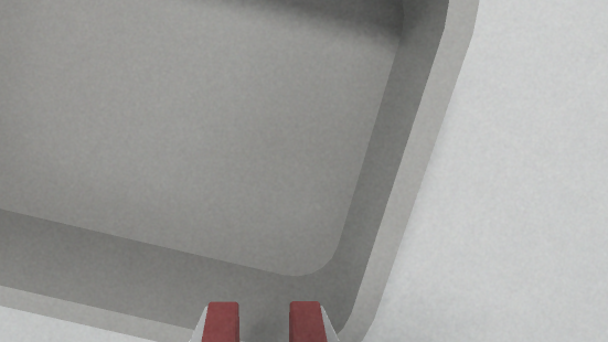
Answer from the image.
[request] From this vantage point, how far off is the bin near column 179, row 138 (millimeters)?
[reply] 203 millimeters
[request] How far does the TCP still need to travel forward to reach the level of the spot at column 364, row 192 (millimeters)?
[reply] 72 millimeters
[request] In the gripper frame, what is the left/right and up/down move toward the bin near column 179, row 138 (millimeters)?
[reply] left by 34 millimeters and up by 24 millimeters
[request] Find the gripper displacement, left-right and up-down in the camera view, that aligns it with the spot at column 364, row 192. Answer in millimeters.
[reply] right by 36 millimeters and up by 10 millimeters
